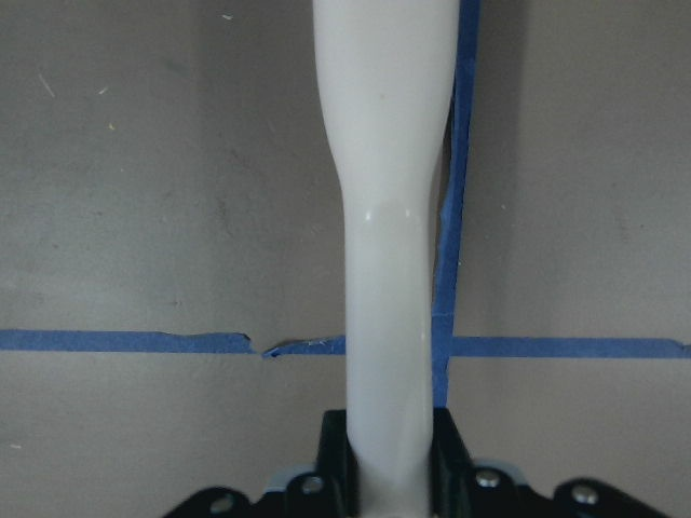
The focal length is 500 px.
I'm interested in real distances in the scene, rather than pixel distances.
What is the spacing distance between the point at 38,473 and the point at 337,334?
0.533 feet

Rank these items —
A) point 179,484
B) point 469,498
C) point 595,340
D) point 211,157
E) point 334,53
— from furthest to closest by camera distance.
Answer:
1. point 179,484
2. point 595,340
3. point 211,157
4. point 334,53
5. point 469,498

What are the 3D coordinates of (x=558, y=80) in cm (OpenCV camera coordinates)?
(7.9, -6.7, 18.7)

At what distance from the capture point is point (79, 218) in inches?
7.96

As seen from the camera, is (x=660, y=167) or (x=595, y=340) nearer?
(x=660, y=167)

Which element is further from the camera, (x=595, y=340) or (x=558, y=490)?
(x=595, y=340)

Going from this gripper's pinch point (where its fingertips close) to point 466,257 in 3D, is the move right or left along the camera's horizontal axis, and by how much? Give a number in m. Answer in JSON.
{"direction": "right", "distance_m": 0.037}

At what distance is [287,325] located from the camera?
21.7 centimetres

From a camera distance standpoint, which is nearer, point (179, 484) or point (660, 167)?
point (660, 167)

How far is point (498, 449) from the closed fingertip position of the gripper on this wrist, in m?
0.103

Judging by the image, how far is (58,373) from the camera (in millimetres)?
224

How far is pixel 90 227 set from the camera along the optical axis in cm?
20.3

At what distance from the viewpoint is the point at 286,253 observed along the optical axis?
0.207 metres

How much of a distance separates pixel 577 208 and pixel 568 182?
0.012 meters

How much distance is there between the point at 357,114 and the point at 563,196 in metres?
0.106

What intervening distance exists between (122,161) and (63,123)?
2.5 cm

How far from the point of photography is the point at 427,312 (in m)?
0.144

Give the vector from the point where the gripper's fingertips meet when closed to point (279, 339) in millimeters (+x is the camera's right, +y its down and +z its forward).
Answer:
(-42, -23, 59)

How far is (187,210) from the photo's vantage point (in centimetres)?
20.2

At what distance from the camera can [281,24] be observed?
0.181 meters

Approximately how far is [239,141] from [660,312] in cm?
19.2

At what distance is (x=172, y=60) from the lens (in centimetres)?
18.4

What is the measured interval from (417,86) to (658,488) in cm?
23.6

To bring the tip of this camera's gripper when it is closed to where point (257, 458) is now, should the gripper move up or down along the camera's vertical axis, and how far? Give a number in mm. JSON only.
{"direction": "down", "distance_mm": 36}

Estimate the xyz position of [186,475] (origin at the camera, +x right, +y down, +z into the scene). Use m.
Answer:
(-0.077, 0.104, 0.241)

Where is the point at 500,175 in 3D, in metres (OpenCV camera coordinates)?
(0.060, -0.034, 0.197)

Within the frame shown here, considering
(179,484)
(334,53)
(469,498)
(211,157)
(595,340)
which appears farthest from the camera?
(179,484)
